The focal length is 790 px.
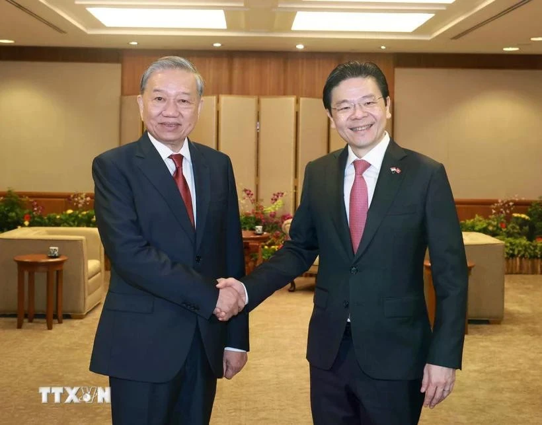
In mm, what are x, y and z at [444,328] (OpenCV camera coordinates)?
(553, 371, 2508)

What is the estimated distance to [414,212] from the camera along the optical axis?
254 cm

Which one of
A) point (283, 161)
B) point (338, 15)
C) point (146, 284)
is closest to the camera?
point (146, 284)

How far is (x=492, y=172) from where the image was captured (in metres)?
12.0

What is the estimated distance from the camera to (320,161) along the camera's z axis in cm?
281

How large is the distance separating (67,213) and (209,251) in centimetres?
821

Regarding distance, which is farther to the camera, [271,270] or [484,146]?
[484,146]

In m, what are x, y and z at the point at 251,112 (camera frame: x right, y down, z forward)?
(-0.28, -1.45, 11.41)

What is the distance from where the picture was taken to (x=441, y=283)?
8.30 feet

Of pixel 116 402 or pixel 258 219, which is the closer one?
pixel 116 402

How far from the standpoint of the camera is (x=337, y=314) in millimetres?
2592

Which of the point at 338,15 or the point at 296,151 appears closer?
the point at 338,15

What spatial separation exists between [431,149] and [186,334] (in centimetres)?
989

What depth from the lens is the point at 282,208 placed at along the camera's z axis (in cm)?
1137

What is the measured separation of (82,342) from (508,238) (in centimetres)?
633

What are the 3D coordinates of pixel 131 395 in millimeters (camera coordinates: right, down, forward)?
(-457, 602, 2586)

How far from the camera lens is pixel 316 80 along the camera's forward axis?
38.9ft

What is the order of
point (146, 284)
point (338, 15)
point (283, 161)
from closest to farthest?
point (146, 284)
point (338, 15)
point (283, 161)

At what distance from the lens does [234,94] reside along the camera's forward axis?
11734mm

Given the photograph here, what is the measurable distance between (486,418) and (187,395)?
2.83 metres

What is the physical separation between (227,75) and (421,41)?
9.94ft

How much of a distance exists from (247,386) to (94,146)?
7.24 meters

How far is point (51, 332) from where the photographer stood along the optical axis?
7035mm
